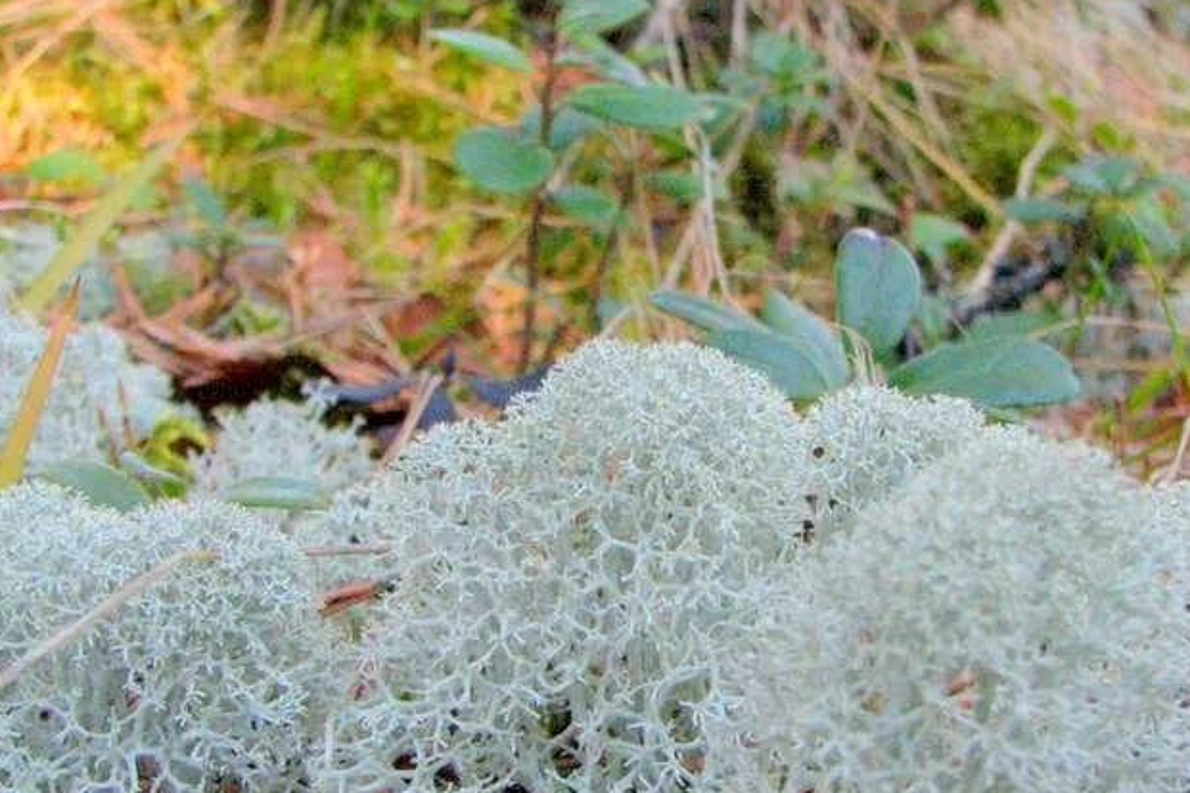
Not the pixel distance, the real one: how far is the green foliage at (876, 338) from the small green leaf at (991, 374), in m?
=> 0.021 metres
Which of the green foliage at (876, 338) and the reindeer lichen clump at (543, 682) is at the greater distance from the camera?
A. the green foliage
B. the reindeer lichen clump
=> A. the green foliage
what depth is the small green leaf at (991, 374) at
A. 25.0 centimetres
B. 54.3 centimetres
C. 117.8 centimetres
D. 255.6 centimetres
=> A. 25.0 centimetres
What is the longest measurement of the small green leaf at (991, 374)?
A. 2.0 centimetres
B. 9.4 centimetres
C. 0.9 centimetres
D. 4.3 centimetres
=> A. 2.0 centimetres
